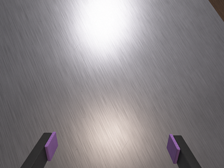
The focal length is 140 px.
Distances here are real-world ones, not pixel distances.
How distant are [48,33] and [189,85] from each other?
0.246m

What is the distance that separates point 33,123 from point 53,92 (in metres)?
0.047

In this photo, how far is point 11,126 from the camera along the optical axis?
0.176 m

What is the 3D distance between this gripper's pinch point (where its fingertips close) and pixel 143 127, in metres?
0.100

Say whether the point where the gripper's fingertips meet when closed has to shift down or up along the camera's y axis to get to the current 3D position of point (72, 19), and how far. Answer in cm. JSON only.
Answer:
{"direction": "up", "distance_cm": 15.5}

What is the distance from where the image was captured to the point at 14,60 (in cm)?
19.8

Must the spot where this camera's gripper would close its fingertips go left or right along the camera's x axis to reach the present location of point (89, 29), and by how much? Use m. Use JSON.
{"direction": "left", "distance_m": 0.038}

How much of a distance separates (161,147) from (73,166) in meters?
0.123

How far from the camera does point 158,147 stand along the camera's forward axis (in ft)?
0.659

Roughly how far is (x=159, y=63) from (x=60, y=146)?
0.643 ft

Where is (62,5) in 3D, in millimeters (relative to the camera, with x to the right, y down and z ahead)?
(-84, -133, 236)

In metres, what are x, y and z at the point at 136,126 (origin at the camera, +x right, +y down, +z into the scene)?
(0.036, 0.062, 0.204)

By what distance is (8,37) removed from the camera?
0.205 meters

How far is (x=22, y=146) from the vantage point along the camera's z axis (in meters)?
0.172

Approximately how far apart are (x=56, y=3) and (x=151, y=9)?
172 millimetres

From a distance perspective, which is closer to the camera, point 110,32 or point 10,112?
point 10,112

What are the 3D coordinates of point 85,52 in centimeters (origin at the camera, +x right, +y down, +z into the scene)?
(-4.2, -4.9, 22.0)

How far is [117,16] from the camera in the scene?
25.0 centimetres

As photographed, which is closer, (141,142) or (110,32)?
(141,142)

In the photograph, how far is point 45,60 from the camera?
206mm

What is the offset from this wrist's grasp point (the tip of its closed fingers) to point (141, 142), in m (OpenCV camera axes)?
(0.041, 0.036, 0.080)

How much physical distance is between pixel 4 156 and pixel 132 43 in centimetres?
23.9

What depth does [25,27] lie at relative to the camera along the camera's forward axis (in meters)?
0.214

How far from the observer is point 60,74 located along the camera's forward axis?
0.670 ft
